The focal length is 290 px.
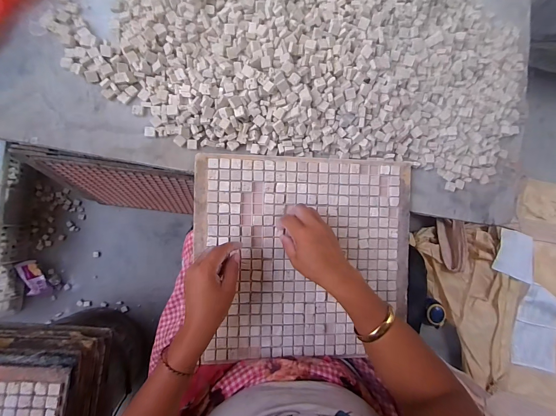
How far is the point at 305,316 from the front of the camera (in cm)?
46.2

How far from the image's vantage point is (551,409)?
3.174 ft

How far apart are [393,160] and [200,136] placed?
32.4 centimetres

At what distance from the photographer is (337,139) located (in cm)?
47.4

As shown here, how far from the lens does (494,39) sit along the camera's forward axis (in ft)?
1.802

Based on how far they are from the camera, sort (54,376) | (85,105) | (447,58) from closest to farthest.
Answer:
(54,376) → (85,105) → (447,58)

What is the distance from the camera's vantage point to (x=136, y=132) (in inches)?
18.20

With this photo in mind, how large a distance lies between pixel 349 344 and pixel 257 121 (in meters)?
0.385

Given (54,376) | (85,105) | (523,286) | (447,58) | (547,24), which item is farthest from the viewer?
(523,286)

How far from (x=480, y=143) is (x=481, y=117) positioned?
1.80 inches

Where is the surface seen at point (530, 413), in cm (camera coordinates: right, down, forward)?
(82.5, 67.1, 94.8)

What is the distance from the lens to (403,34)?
1.612 ft

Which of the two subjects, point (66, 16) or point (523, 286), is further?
point (523, 286)

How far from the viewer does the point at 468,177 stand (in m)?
0.511

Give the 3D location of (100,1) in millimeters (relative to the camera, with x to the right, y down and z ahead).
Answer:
(-290, -337, 474)

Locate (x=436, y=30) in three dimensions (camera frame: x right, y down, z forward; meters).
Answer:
(0.276, -0.308, 0.505)

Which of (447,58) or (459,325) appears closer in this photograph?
(447,58)

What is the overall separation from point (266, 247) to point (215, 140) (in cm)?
19.1

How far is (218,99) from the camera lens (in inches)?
17.65

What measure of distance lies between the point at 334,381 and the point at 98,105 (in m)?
0.555

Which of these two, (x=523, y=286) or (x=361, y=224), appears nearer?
(x=361, y=224)

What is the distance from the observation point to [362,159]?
1.620 feet

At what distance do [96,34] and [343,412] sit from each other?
0.645 metres
